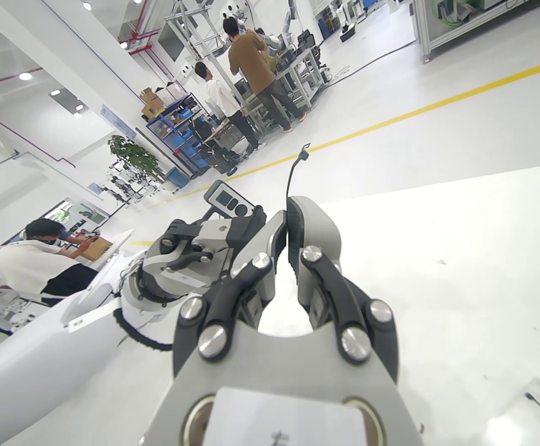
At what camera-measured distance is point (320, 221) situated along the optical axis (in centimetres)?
10.3

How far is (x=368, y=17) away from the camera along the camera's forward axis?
5089 mm

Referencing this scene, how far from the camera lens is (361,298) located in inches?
2.91

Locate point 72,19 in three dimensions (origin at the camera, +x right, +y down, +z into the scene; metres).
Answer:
(-3.825, -3.393, 3.296)

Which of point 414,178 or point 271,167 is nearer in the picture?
point 414,178

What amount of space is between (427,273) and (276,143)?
3.34 meters

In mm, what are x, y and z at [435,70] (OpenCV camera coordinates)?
(1596, -1473, 2010)

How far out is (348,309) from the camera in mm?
66

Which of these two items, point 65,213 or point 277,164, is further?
point 65,213

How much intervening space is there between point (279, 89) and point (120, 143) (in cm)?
391.6

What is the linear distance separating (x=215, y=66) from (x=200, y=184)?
240.4 centimetres

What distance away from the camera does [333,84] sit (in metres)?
3.80

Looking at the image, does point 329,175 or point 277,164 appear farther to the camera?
point 277,164

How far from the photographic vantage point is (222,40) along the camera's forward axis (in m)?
3.72

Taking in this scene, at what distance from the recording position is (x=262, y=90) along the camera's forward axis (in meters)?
2.96

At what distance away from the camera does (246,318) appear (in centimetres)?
7.5

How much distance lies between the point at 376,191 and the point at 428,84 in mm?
1468

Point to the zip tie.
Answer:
(289, 181)
